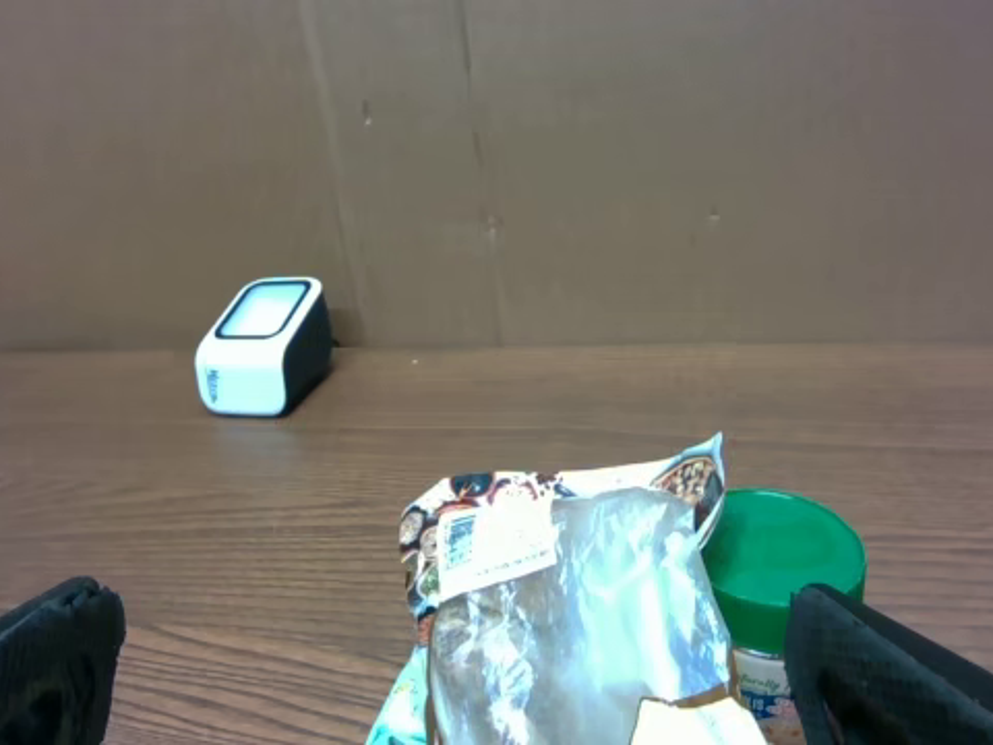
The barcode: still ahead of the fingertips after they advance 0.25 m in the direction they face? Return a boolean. false
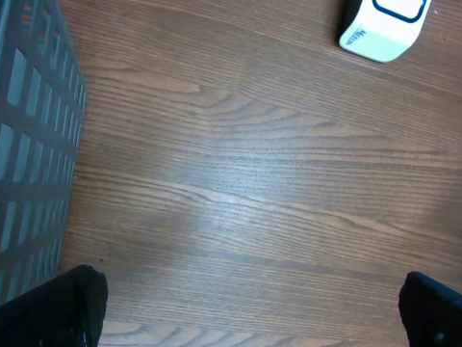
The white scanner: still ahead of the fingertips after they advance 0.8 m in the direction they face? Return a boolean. false
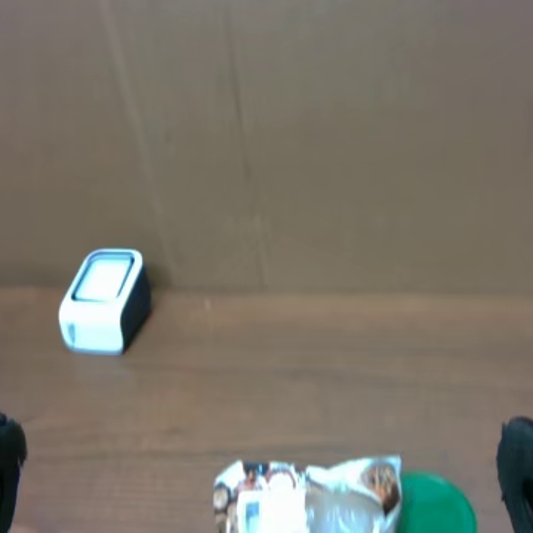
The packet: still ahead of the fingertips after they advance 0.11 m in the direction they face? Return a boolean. true
